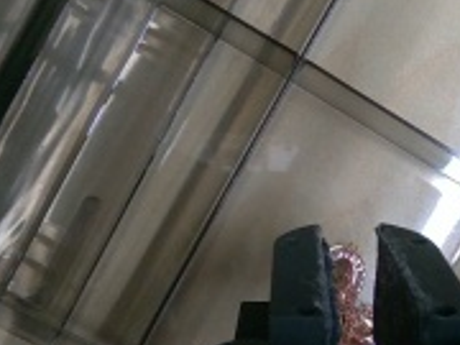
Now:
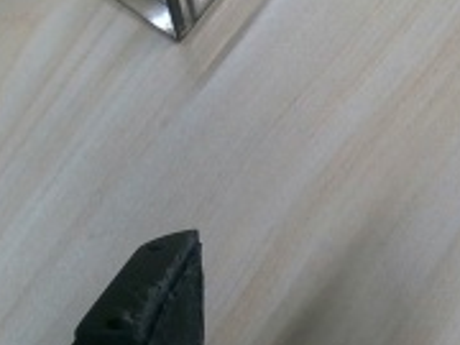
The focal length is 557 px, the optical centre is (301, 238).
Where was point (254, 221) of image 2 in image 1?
out of view
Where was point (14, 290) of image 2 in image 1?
out of view
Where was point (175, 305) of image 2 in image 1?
on the gripper
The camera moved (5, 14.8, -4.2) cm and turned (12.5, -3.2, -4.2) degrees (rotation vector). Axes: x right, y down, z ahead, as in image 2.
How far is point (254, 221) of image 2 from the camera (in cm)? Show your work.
In image 1: out of view, so can't triangulate
Depth ≈ 14.9 cm
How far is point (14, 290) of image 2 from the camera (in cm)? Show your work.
In image 1: out of view, so can't triangulate
Depth ≈ 14.5 cm
